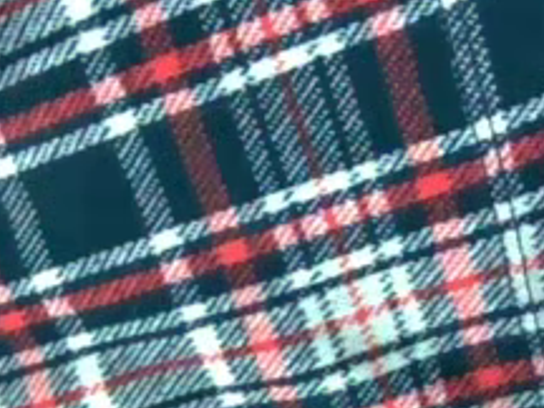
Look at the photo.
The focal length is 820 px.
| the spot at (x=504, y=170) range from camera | 14 cm |
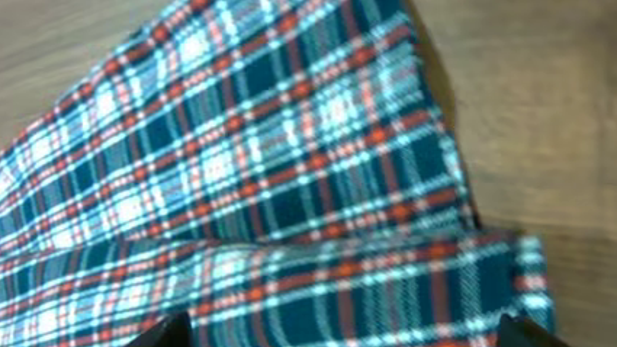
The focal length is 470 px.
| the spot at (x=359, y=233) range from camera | 23 cm |
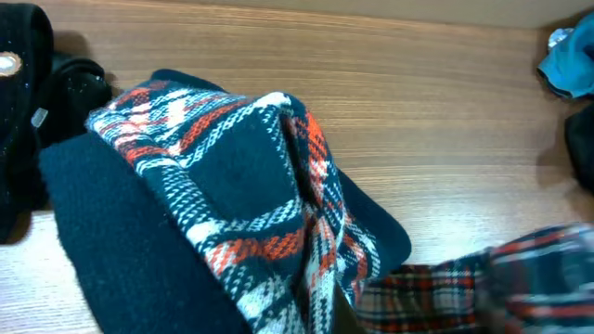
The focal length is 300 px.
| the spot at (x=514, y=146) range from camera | 43 cm |
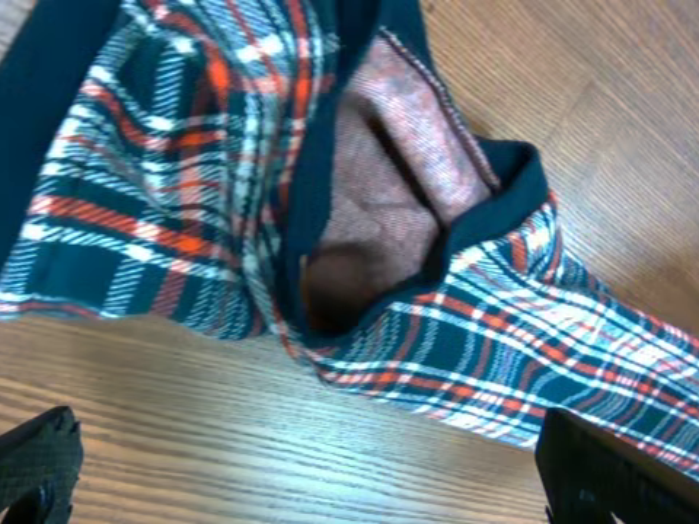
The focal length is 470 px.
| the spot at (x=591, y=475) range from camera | 8 cm |
